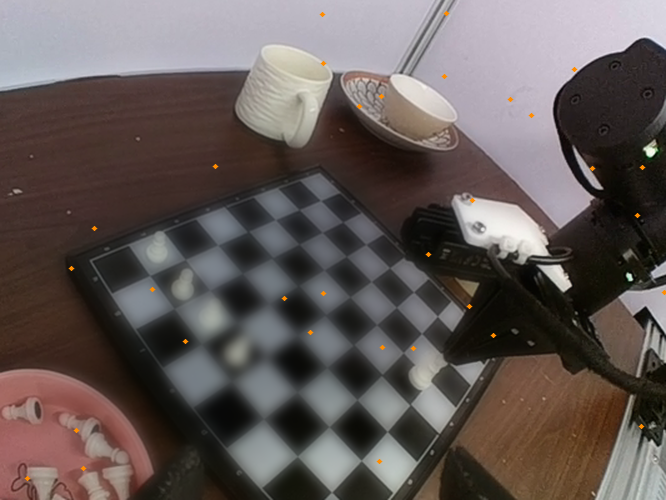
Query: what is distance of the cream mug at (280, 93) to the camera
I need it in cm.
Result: 43.7 cm
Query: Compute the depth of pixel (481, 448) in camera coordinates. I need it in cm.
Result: 31.7 cm
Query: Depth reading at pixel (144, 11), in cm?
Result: 43.2 cm
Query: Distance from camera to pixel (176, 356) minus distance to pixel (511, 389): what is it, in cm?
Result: -12.8 cm
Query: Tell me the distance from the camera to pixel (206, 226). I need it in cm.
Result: 33.1 cm
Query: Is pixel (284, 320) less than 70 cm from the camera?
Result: yes
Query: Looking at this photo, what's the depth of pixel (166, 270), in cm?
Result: 28.7 cm
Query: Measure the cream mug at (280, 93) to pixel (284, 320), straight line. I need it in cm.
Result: 26.1 cm
